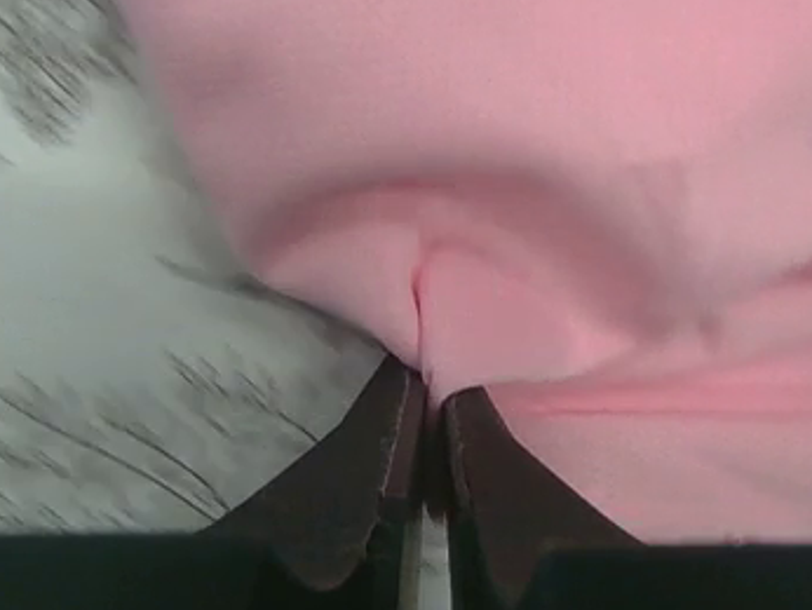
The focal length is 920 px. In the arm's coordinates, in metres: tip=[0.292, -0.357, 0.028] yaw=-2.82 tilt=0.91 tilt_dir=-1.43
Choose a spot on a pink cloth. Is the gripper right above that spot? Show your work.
Pink cloth: pixel (714, 69)
Spot straight below the gripper: (419, 378)
Gap right in the picture ≈ 0.037 m
Gap up in the picture ≈ 0.047 m
Picture right, in the arm's axes = (cos(yaw), sin(yaw)) = (cos(-2.82), sin(-2.82)) = (-0.949, -0.316)
Picture up, in the arm's axes = (-sin(yaw), cos(yaw)) = (0.316, -0.949)
Move = gap right * picture right + gap up * picture up = 0.037 * (-0.949, -0.316) + 0.047 * (0.316, -0.949) = (-0.020, -0.056) m
Target = tip + move = (0.292, -0.357) + (-0.020, -0.056) = (0.272, -0.413) m
Distance to move = sqrt((-0.020)^2 + (-0.056)^2) = 0.059 m
Lined up (within 0.02 m)? 0.059 >= 0.02, so no
